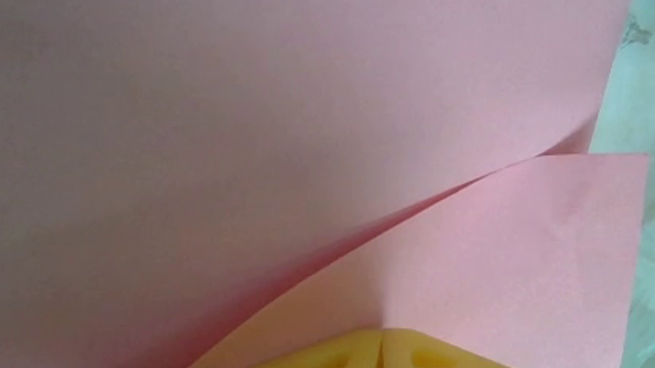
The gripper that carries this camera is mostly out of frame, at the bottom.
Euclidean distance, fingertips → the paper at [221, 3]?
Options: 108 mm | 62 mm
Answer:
62 mm
